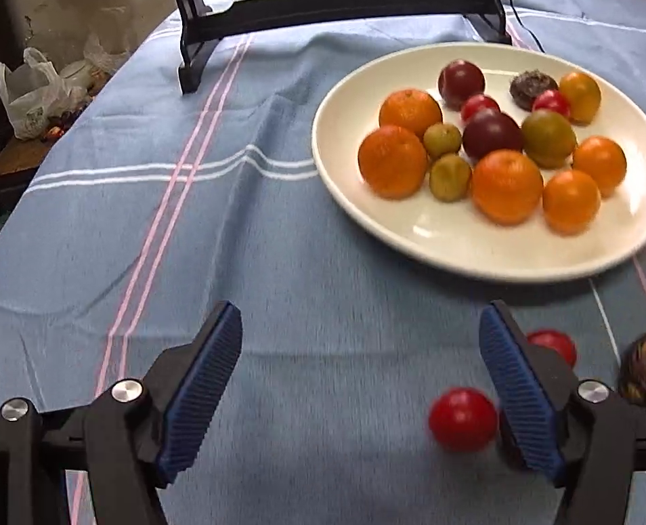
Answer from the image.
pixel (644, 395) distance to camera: 14.6 centimetres.
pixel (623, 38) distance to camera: 37.6 centimetres.
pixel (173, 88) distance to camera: 39.8 centimetres.
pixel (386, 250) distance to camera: 23.8 centimetres.
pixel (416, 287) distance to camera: 22.1 centimetres.
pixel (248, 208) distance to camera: 26.7 centimetres.
